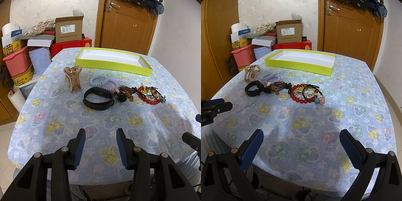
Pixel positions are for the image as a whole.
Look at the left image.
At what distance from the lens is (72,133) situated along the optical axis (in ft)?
0.503

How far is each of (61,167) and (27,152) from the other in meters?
0.126

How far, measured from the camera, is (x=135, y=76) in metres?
0.307

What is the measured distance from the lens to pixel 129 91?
0.759 ft

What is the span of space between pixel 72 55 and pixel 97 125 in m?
0.364

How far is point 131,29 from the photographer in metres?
0.921

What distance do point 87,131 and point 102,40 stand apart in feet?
3.528

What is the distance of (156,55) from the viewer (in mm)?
1241

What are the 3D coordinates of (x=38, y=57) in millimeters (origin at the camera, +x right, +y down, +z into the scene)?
(-510, -358, 603)

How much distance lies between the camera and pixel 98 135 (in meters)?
0.156

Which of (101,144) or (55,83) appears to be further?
(55,83)

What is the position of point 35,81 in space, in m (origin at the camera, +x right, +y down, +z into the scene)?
(-0.572, -0.177, 0.692)

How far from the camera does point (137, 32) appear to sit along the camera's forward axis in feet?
3.182

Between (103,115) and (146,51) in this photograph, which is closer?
(103,115)

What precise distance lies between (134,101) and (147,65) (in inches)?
8.72

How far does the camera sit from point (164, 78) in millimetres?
347

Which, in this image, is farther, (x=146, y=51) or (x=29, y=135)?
(x=146, y=51)
